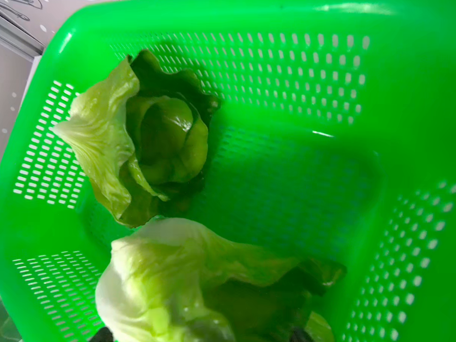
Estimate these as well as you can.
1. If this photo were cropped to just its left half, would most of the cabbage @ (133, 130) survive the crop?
Yes
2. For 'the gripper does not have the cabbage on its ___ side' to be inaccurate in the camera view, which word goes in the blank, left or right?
Left
